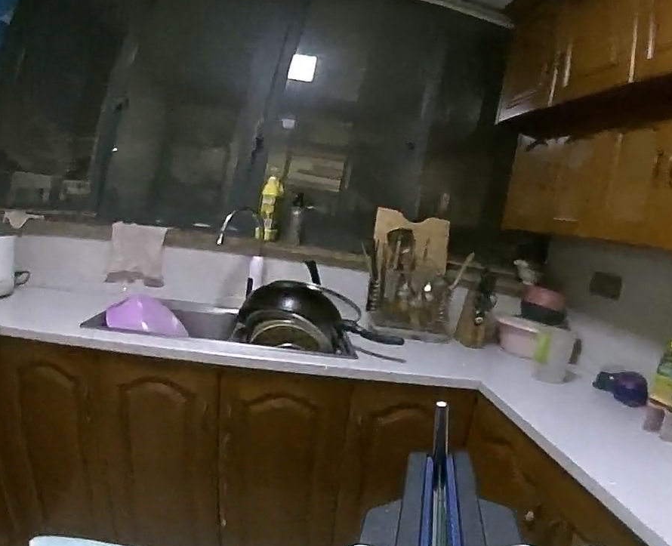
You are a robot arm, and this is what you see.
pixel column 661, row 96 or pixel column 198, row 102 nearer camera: pixel column 661, row 96
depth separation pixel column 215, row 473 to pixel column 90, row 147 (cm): 51
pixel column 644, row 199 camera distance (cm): 111
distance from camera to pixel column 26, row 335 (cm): 109
